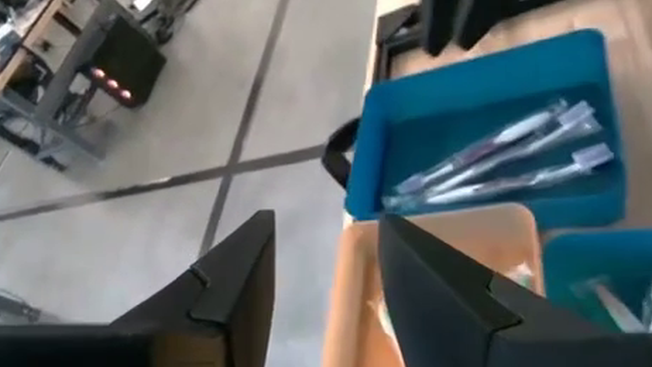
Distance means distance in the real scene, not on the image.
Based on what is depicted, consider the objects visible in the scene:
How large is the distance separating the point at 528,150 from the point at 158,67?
3.412m

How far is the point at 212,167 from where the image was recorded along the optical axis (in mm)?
2367

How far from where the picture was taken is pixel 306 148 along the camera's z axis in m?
2.032

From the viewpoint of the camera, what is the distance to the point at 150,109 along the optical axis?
3195mm

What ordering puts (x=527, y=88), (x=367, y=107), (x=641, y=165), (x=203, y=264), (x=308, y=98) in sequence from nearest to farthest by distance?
1. (x=203, y=264)
2. (x=641, y=165)
3. (x=527, y=88)
4. (x=367, y=107)
5. (x=308, y=98)

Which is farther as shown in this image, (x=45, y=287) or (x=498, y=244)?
(x=45, y=287)

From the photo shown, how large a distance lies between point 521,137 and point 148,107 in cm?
314.2

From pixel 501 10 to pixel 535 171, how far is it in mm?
266

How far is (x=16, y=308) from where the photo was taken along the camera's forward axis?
2.598 m

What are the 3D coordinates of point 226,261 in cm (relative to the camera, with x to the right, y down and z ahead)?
(-1.7, 1.3, 7.8)

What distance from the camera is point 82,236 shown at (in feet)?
9.116

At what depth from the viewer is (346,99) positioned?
2.058 meters

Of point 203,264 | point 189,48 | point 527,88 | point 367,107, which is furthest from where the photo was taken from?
point 189,48

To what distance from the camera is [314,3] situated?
2667 millimetres

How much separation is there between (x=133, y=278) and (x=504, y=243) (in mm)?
2178

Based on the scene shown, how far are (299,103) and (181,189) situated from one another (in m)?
0.801

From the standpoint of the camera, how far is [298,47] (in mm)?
2514

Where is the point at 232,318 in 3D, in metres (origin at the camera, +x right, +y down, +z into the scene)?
(-0.013, 0.018, 0.061)

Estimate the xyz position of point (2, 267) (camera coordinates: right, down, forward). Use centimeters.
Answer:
(-238.3, 62.1, 318.3)

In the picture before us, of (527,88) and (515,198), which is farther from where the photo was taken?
(527,88)

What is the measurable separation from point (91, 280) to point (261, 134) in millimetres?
1270

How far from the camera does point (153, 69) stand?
3.365m

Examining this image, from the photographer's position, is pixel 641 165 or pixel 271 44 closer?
pixel 641 165
